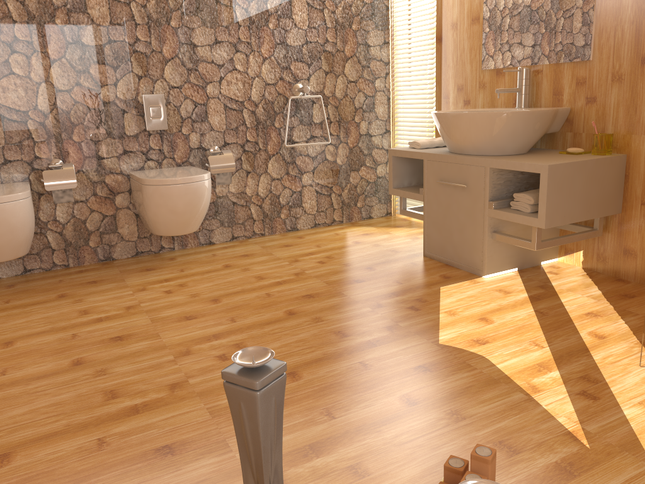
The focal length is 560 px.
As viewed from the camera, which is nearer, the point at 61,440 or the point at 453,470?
the point at 453,470

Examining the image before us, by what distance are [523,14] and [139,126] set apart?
7.06ft

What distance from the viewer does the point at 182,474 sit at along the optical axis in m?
1.36

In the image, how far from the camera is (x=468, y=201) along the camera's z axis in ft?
8.87

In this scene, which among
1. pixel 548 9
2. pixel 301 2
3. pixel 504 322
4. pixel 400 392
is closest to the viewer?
pixel 400 392

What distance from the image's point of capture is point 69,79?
2.96 metres

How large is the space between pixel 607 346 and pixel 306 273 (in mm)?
1449

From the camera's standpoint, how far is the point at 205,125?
3.35 m

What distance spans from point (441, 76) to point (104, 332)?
96.8 inches

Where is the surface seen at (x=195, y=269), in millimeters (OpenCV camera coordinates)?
(-690, 149, 3038)

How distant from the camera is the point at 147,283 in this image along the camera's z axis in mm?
2838

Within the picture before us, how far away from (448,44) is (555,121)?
3.21ft

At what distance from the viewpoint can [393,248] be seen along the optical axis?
3.27 meters

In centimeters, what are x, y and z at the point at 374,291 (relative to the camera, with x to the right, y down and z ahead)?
(24, 23, 257)

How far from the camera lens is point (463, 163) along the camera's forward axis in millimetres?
2692

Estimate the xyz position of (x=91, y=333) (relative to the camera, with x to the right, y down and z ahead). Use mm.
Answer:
(-923, 367, 2234)

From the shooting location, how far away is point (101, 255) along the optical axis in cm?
322

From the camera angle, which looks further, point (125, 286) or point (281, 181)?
point (281, 181)

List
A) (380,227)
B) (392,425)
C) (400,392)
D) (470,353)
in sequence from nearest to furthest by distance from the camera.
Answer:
(392,425) → (400,392) → (470,353) → (380,227)

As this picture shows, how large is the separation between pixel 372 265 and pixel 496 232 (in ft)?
2.19

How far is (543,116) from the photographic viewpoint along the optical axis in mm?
2546

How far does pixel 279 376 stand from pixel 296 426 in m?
0.70

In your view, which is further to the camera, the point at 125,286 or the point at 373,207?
the point at 373,207
